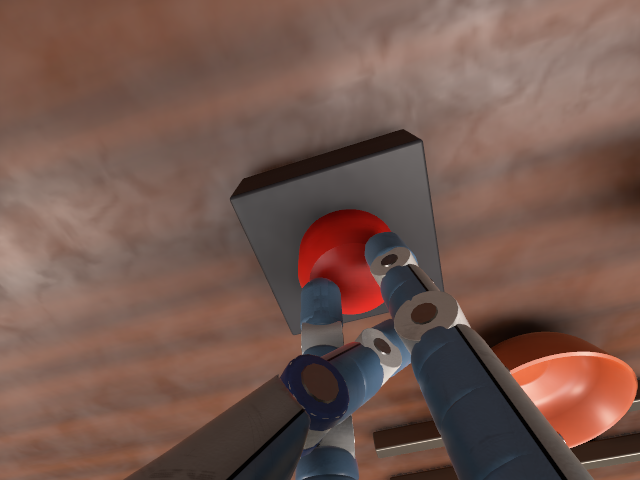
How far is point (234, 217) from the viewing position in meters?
0.203

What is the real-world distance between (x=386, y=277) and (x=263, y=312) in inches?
6.13

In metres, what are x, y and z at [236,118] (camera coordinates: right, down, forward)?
(-0.047, -0.068, 0.175)

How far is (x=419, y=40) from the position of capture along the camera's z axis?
16.0cm

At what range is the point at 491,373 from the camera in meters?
0.061

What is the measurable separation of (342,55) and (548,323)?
0.254 m

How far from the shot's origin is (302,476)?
0.299 feet

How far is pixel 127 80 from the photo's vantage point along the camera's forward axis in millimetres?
165

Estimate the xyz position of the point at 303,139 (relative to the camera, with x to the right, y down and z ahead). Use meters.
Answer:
(-0.010, -0.058, 0.181)

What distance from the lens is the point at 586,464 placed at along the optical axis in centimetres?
31.4

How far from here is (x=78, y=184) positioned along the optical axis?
191mm

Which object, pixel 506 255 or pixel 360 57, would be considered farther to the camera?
pixel 506 255

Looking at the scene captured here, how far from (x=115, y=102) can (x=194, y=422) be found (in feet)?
0.934

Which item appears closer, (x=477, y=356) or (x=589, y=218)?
(x=477, y=356)

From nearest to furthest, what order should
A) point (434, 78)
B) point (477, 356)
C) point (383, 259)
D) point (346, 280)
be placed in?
point (477, 356) → point (383, 259) → point (346, 280) → point (434, 78)

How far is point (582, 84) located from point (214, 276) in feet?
0.826

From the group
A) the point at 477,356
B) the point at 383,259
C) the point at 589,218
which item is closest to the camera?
the point at 477,356

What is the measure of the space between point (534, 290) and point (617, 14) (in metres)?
0.171

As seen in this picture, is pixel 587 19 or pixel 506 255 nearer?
pixel 587 19

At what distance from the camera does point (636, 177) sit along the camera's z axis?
0.196 m

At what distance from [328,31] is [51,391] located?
362mm

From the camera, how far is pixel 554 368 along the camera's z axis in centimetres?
26.3

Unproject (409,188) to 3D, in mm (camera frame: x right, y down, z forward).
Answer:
(45, -26, 158)
